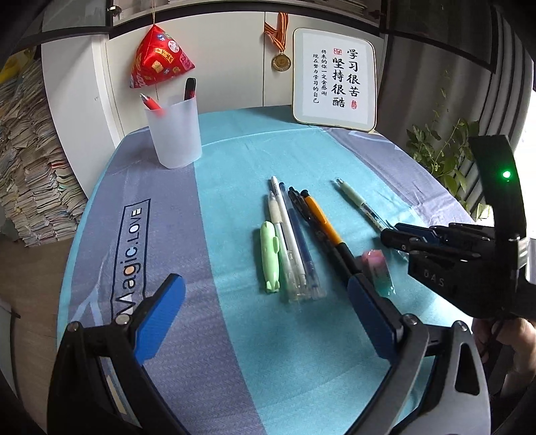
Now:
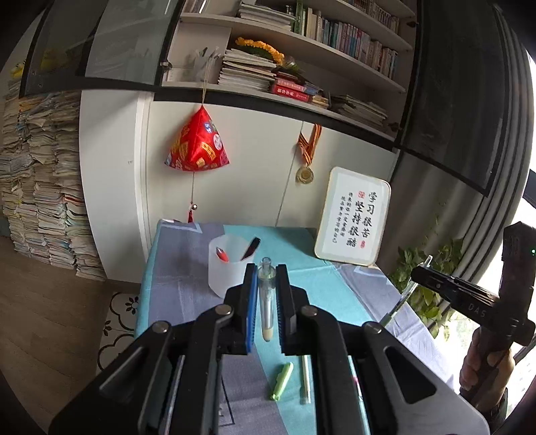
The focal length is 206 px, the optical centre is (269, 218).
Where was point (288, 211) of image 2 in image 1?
[273, 104]
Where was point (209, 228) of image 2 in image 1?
hidden
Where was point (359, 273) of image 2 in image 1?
[356, 136]
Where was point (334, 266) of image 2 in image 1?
[321, 128]
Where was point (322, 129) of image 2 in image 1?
[289, 16]
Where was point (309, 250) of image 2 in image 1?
[290, 118]
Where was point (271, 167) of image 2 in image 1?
[241, 60]
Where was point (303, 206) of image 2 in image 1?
[288, 96]
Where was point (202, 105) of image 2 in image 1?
[153, 25]
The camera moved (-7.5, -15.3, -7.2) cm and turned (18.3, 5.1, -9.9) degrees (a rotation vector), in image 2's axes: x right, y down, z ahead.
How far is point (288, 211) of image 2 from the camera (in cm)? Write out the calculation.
In image 1: (273, 104)
Lens distortion: too large to triangulate
Depth by eye ≈ 82.9 cm
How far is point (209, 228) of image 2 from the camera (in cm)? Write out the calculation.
In image 1: hidden, so can't triangulate
Depth by eye ≈ 51.5 cm
